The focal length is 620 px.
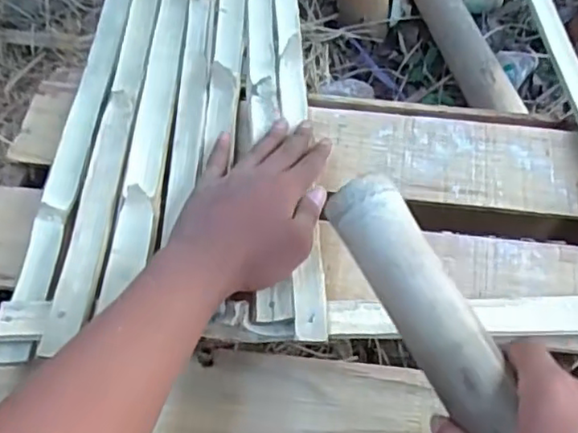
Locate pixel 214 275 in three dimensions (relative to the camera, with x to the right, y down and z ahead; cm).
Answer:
(-4.5, 3.7, 39.8)

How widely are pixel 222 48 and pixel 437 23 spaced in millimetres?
559

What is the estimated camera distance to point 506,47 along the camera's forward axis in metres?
1.061

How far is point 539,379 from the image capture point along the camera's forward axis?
31.3 cm

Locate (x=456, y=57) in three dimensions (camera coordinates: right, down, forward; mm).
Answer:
(280, -266, 1019)

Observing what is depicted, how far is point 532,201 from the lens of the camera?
52.0 centimetres

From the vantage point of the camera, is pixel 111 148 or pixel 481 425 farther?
pixel 111 148

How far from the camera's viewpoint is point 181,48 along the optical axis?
2.063ft

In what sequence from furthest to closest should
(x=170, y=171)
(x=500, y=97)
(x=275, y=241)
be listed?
(x=500, y=97) > (x=170, y=171) > (x=275, y=241)

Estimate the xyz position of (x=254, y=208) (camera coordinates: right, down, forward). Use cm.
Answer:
(-2.4, -0.6, 46.1)

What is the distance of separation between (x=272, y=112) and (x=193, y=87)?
82 millimetres

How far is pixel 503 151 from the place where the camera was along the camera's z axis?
0.547 metres

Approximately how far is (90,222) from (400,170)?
25.9 centimetres

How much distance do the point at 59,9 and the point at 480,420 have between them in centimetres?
106.2

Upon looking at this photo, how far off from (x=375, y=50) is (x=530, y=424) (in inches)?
35.04

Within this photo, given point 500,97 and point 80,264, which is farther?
point 500,97

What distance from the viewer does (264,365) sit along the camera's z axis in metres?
0.471

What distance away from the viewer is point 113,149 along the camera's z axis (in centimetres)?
54.9

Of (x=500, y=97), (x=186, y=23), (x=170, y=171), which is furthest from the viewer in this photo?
(x=500, y=97)

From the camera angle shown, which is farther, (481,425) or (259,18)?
(259,18)

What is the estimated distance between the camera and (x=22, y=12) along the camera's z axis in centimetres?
113.3

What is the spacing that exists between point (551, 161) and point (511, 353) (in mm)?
255

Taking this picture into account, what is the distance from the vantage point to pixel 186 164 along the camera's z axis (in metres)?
0.534
